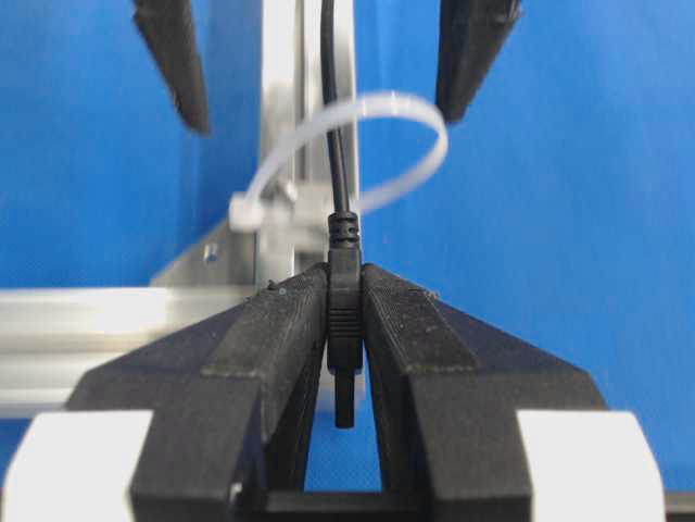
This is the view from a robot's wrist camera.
Q: What's the as-the-crow-flies distance from pixel (89, 432) to pixel (294, 193) in meters? No need to be exact. Answer in JSON.
A: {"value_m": 0.13}
Q: What's the range from the camera to pixel (294, 193) in meters? No need to be exact. Answer in JSON.
A: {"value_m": 0.19}
Q: Range to pixel (228, 268) in meters? No need to be exact. Answer in JSON.
A: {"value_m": 0.19}
Q: For this image, is the camera closer to pixel (89, 432) or not, when compared with pixel (672, 281)? Answer in JSON.
A: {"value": true}
Q: From where this photo was taken, how far away is pixel (667, 203) in meters? No need to be exact. Answer in JSON.
A: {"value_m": 0.23}
Q: Let me know whether pixel (49, 26) is farther from the camera than 0.6 m. Answer in JSON.
A: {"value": false}
